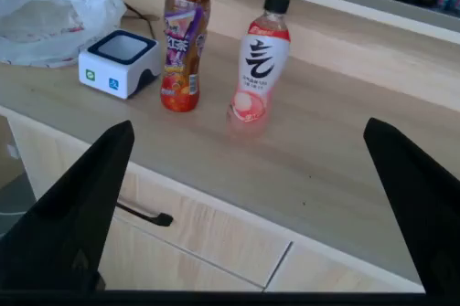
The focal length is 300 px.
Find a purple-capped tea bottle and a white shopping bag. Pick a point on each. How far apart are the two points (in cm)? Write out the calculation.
Purple-capped tea bottle: at (183, 50), depth ≈ 43.1 cm
White shopping bag: at (25, 18), depth ≈ 65.9 cm
Gap in the image plane ≈ 40.7 cm
Depth gap = 65.9 − 43.1 = 22.8 cm
Total distance = √(gap in the image plane² + depth gap²) = √(40.7² + 22.8²) = 46.7 cm
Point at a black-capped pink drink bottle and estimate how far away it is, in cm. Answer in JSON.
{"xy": [256, 64], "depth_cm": 39.0}
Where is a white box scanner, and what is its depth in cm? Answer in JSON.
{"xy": [119, 63], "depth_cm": 48.0}
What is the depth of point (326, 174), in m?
0.46
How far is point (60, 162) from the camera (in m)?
0.48
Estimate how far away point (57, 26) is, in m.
0.67
